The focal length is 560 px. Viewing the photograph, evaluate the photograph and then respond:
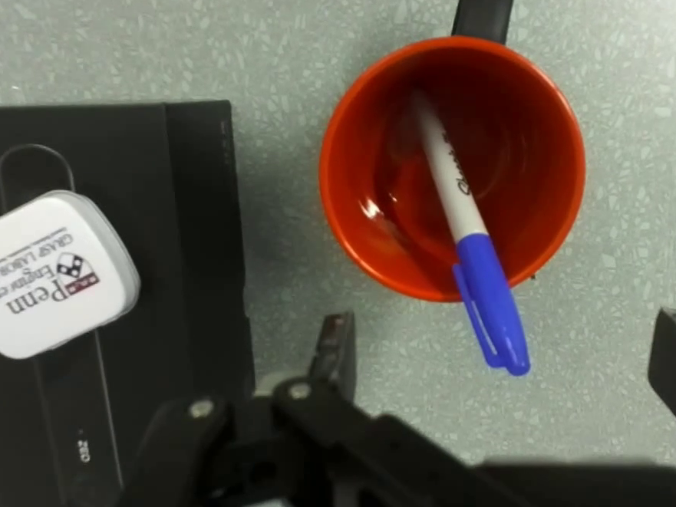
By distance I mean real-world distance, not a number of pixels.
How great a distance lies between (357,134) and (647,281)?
16.6cm

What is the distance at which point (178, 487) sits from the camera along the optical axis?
90 millimetres

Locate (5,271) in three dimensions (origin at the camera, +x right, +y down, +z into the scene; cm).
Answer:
(-11.8, 0.7, 21.4)

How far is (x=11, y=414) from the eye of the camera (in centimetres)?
24.7

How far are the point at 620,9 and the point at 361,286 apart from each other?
0.570 feet

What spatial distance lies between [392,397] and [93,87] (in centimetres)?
21.6

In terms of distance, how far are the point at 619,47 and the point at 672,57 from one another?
0.024m

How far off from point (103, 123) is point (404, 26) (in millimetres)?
133

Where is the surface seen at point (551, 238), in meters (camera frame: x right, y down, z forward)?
(0.074, -0.005, 0.190)

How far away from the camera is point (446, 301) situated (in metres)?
0.191

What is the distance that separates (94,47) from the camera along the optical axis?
0.279 m

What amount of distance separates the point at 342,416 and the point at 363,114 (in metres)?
0.128

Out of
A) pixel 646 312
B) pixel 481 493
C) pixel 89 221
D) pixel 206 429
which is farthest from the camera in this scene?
pixel 646 312

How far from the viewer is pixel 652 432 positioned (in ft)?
0.938

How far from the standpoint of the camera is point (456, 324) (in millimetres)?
287

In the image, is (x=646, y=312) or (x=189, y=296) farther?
(x=646, y=312)

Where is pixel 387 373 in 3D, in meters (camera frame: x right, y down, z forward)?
(0.027, 0.064, 0.299)

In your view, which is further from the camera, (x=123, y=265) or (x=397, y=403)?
(x=397, y=403)

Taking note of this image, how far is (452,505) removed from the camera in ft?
0.248

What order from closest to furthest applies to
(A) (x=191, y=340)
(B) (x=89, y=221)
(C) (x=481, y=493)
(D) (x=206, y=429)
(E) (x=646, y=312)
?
1. (C) (x=481, y=493)
2. (D) (x=206, y=429)
3. (B) (x=89, y=221)
4. (A) (x=191, y=340)
5. (E) (x=646, y=312)

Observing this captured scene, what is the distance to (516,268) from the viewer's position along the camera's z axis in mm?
199

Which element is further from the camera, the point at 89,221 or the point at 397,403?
the point at 397,403

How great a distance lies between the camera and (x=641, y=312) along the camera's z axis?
0.887ft
